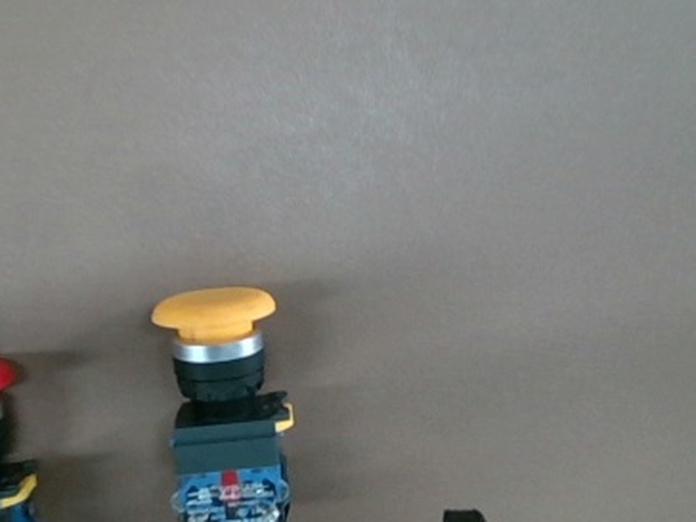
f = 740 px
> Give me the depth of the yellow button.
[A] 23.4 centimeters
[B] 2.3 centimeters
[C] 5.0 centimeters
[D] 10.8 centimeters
A
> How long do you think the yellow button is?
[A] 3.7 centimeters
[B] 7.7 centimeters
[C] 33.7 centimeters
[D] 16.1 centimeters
A
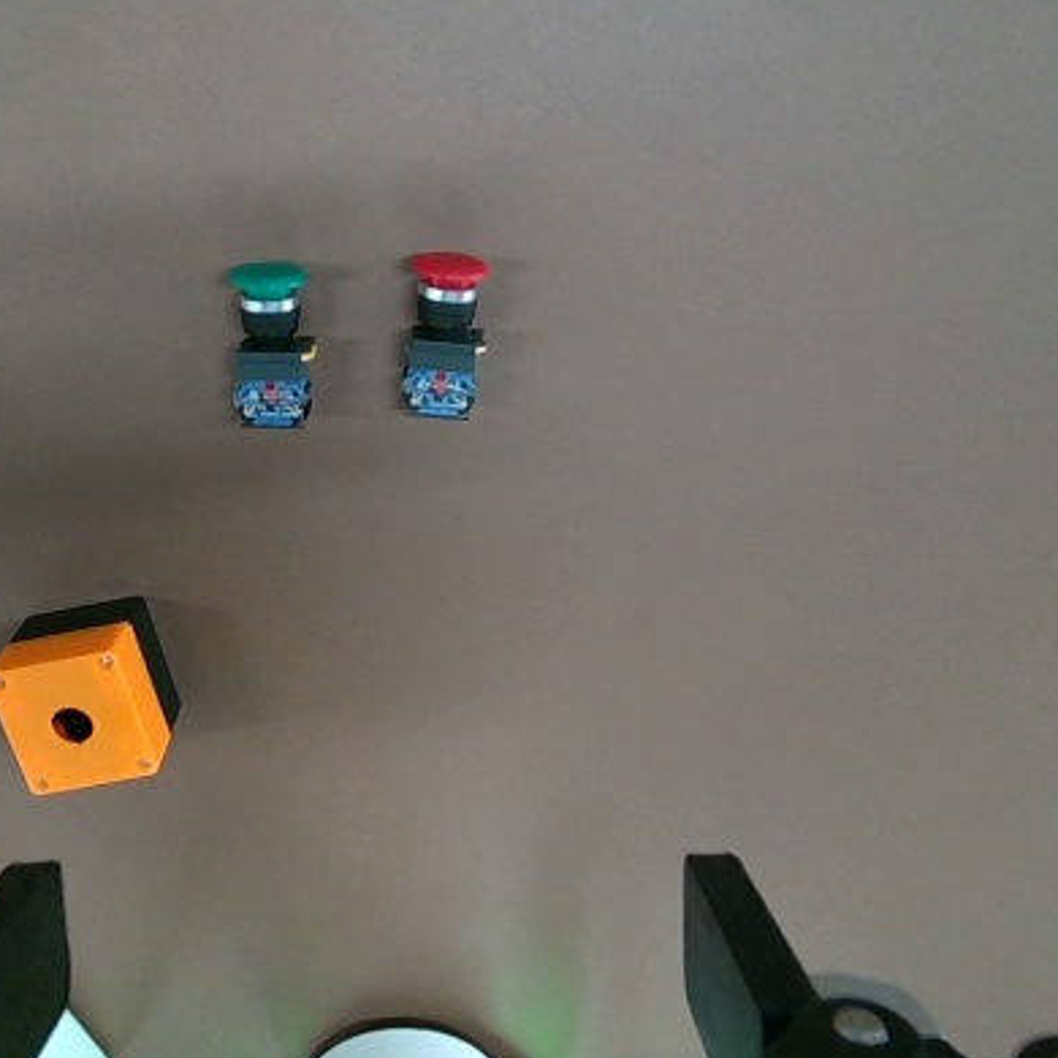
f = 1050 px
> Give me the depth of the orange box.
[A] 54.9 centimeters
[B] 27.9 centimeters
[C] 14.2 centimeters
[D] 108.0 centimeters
A
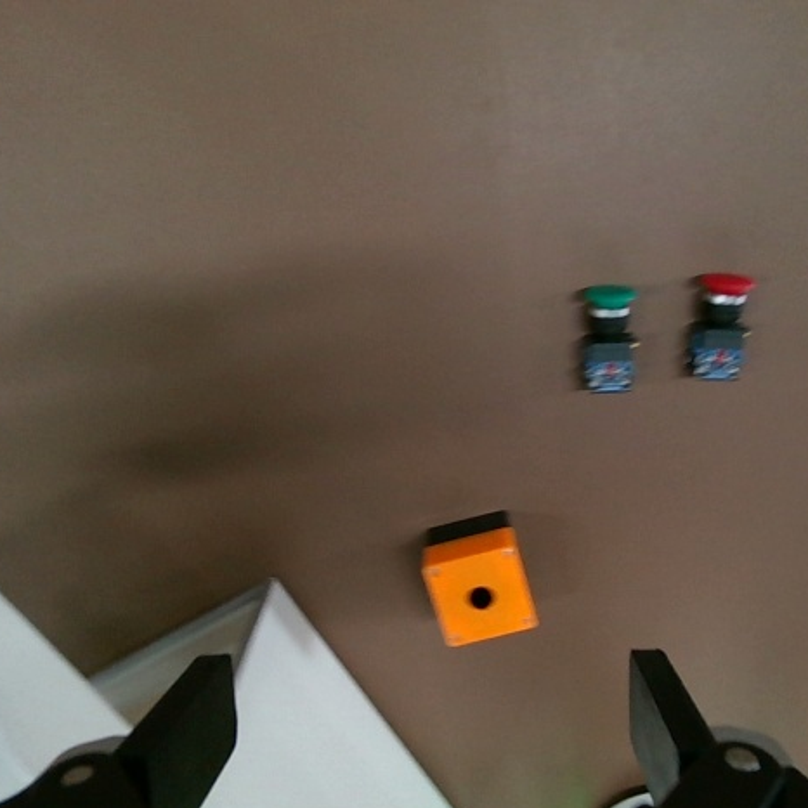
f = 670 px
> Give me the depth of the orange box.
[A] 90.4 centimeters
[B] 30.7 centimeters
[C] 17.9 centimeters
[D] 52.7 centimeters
D
